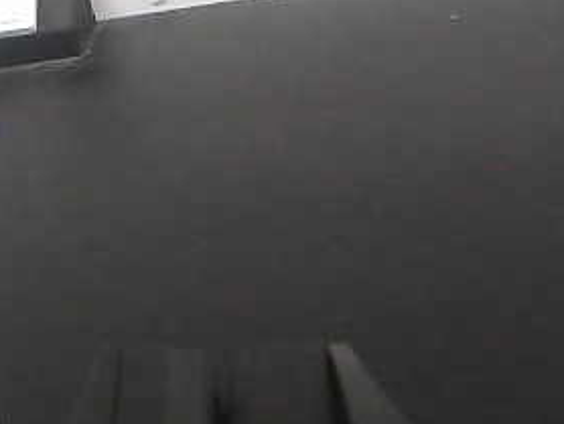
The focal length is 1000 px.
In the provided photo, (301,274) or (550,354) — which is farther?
(301,274)

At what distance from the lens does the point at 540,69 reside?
0.620 m

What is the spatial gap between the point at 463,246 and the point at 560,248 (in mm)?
41

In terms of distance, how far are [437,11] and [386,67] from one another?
111 millimetres

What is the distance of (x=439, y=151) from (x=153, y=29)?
1.107 ft

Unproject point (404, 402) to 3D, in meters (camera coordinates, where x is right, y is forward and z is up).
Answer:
(0.044, 0.367, -0.068)

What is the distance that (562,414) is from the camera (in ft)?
1.159

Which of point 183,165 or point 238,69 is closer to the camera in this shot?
point 183,165

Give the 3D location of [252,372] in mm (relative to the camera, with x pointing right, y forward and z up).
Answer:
(-3, 108, -17)

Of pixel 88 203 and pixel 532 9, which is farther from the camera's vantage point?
pixel 532 9

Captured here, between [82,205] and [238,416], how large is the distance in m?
0.447

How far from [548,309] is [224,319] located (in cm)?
13.1

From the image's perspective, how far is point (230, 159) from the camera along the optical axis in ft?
1.852

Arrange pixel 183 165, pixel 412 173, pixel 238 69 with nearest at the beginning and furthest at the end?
pixel 412 173
pixel 183 165
pixel 238 69

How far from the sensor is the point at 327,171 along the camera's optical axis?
536mm

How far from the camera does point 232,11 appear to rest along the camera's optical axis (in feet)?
2.661

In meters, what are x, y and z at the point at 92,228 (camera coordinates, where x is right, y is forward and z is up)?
(-0.098, 0.514, -0.009)

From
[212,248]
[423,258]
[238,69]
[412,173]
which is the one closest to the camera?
[423,258]

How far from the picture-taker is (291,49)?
711mm

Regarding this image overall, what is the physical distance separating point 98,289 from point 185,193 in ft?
0.306

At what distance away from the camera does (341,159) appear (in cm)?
54.6

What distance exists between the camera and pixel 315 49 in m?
0.704

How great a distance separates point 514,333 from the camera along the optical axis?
395 mm
